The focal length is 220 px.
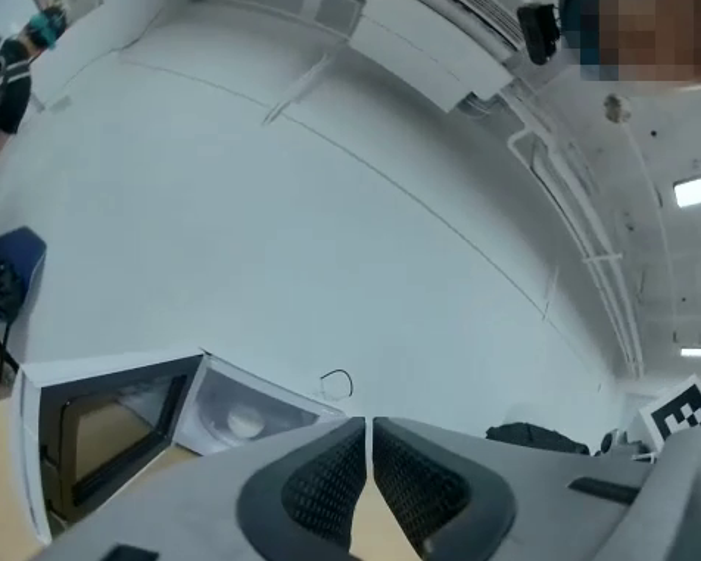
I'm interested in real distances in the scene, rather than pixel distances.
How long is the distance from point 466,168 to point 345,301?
4.486 feet

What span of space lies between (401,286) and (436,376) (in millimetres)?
560

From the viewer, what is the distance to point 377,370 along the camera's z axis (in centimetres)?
104.1

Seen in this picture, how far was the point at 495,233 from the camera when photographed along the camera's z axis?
1473mm

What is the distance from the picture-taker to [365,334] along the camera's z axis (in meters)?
1.05

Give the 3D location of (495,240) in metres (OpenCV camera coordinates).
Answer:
(1.059, -0.317, 1.460)

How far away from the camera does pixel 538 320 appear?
1.53 meters

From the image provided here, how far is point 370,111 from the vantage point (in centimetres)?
130.6

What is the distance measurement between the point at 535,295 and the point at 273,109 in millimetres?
2308

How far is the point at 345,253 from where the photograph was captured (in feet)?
3.57

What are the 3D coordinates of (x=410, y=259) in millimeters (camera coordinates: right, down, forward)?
(326, -117, 1198)

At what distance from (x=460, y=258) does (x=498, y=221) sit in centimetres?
57.9

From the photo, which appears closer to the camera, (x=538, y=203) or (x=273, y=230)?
(x=273, y=230)

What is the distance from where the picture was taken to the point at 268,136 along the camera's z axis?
1.07m

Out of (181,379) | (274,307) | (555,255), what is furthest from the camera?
(555,255)

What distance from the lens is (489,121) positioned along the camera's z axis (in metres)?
1.49

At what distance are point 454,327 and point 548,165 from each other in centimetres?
128.5

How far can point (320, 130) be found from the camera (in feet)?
3.83

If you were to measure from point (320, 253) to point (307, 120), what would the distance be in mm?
816

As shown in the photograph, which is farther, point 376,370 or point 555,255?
point 555,255

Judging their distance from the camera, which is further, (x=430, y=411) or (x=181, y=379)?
(x=430, y=411)

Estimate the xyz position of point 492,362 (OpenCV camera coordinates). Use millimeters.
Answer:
(977, 548, 1287)

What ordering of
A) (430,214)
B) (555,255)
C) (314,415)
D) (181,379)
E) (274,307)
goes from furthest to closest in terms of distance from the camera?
1. (555,255)
2. (430,214)
3. (274,307)
4. (314,415)
5. (181,379)
